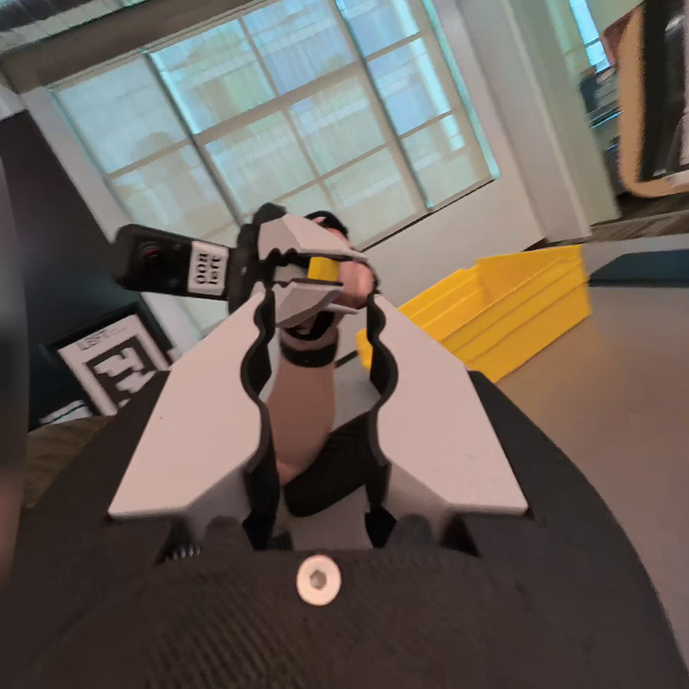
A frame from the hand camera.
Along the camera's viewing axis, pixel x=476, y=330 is 47.1 centimeters out.
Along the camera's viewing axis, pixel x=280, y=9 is 269.6 centimeters out.
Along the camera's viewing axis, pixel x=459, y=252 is 334.0 centimeters out.
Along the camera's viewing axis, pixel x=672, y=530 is 26.3 centimeters out.
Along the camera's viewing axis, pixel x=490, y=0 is 272.8 centimeters out.
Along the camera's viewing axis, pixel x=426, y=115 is 313.5 centimeters out.
